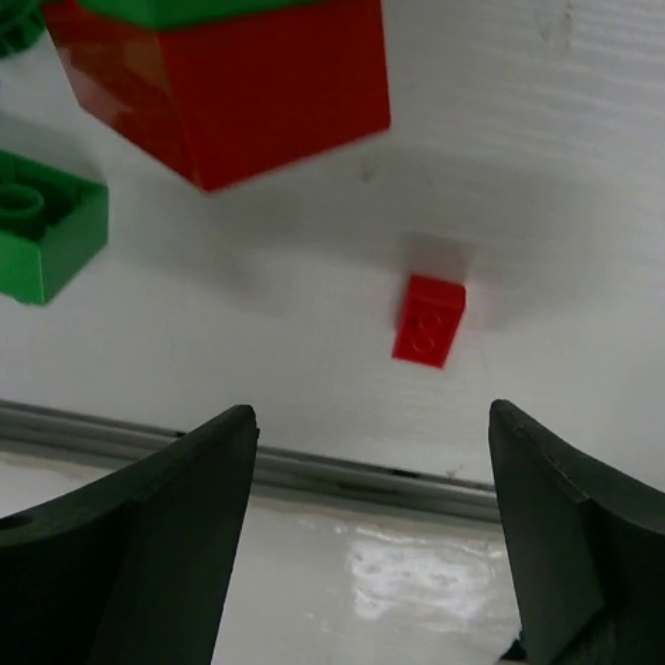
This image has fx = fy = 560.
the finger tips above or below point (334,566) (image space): above
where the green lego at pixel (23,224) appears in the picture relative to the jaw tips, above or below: above
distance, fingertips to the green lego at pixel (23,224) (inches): 4
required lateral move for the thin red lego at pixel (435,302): right
